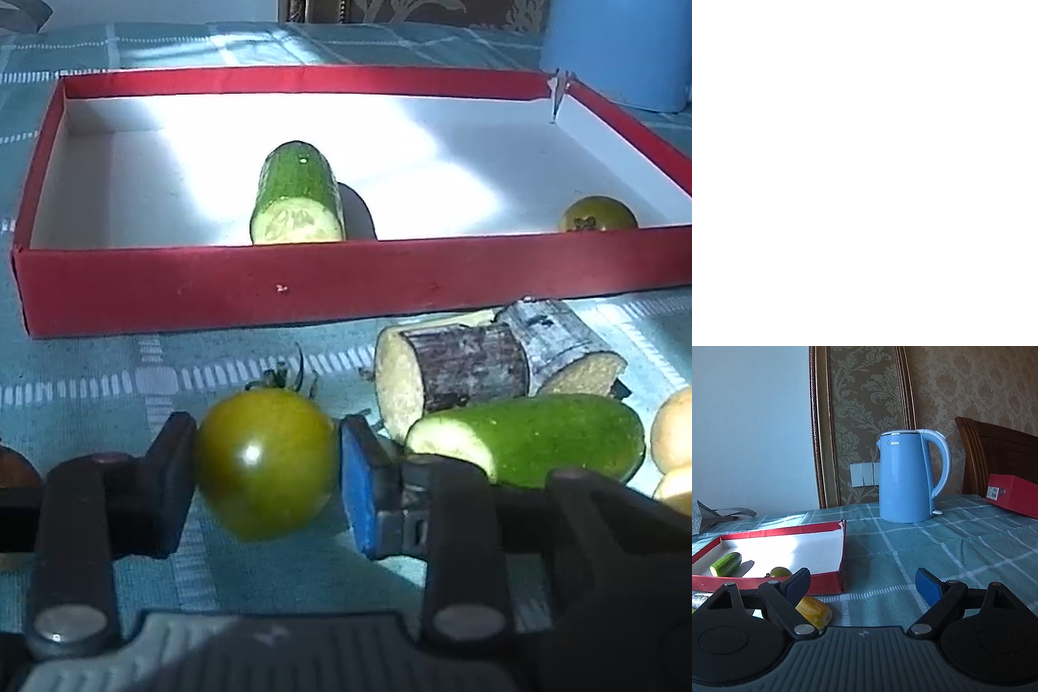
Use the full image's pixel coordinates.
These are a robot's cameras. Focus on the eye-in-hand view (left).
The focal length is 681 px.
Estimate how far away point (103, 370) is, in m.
0.21
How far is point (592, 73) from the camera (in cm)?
52.5
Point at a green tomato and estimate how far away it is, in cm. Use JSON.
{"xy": [263, 462], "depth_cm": 13.3}
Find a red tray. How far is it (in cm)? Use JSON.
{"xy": [384, 282], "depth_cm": 22.5}
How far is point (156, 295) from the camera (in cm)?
21.1
